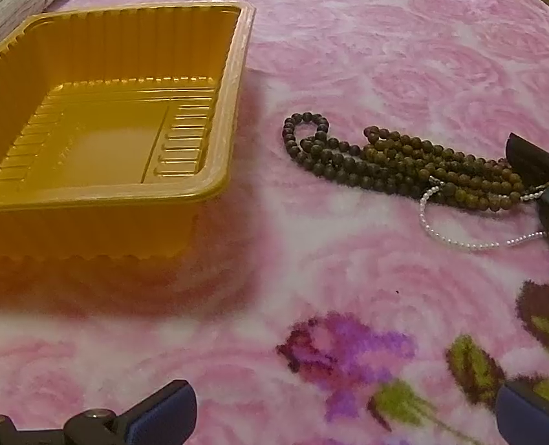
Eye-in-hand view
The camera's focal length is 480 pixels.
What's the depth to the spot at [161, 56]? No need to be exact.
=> approximately 37cm
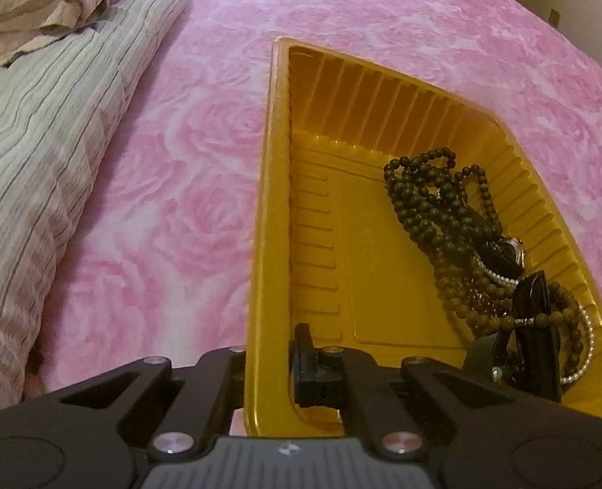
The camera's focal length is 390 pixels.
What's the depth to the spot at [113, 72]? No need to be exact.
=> approximately 32cm
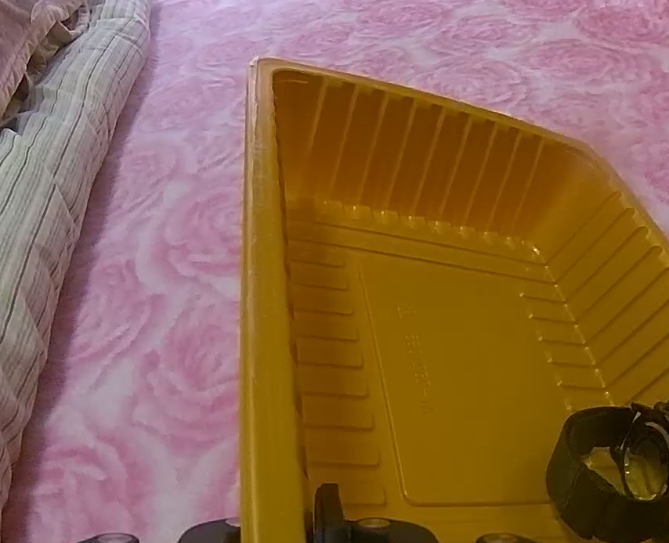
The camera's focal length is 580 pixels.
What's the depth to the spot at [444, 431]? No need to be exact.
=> approximately 21cm
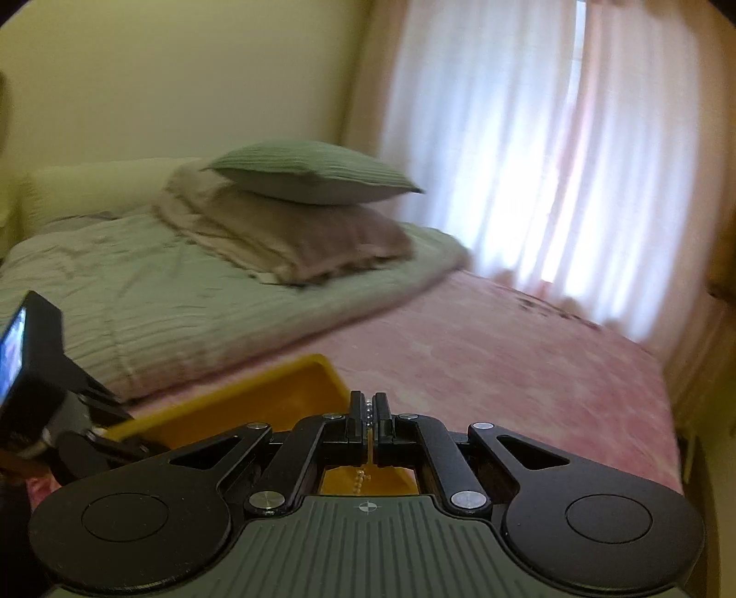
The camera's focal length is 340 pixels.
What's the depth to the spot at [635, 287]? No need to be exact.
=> approximately 133cm
